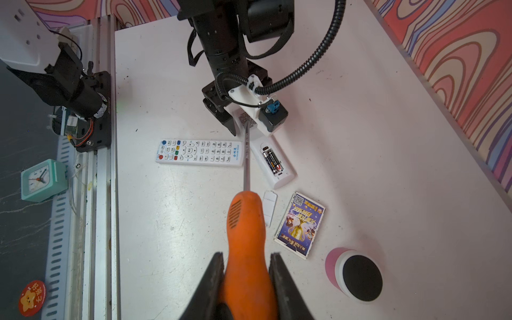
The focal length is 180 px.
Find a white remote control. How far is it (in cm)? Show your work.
Location: (203, 152)
Opposite edges: (157, 150), (244, 154)
Size in pixels = sqrt((244 - 157)**2 + (154 - 150)**2) = 87 px
Actual size ~ 18.1 cm
Depth = focal length * actual size / size in pixels = 180 * 18.1 / 87 = 37.4 cm
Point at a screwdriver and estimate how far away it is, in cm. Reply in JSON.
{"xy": [248, 294], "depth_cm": 6.6}
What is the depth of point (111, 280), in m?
0.32
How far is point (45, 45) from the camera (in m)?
0.28
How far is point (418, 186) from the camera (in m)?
0.34
